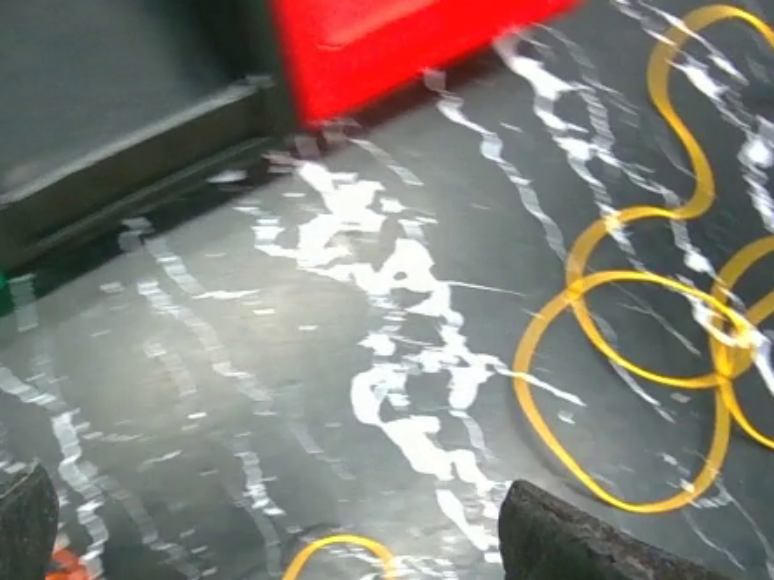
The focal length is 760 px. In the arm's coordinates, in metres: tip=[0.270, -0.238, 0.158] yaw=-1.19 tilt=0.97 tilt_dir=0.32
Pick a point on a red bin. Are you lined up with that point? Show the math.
Red bin: pixel (375, 25)
Spot straight below the gripper: (242, 477)
Offset right in the picture ≈ 0.042 m
Offset up in the picture ≈ 0.152 m
Picture right, in the arm's axes = (cos(yaw), sin(yaw)) = (cos(-1.19), sin(-1.19)) = (0.372, -0.928)
Picture up, in the arm's axes = (-sin(yaw), cos(yaw)) = (0.928, 0.372)
Move = offset right · picture right + offset up · picture up = 0.042 · (0.372, -0.928) + 0.152 · (0.928, 0.372) = (0.157, 0.018) m
Target = tip + move = (0.270, -0.238) + (0.157, 0.018) = (0.427, -0.220) m
Length of the move = √(0.157² + 0.018²) = 0.158 m
Lined up (within 0.02 m)? 0.158 ≥ 0.02, so no
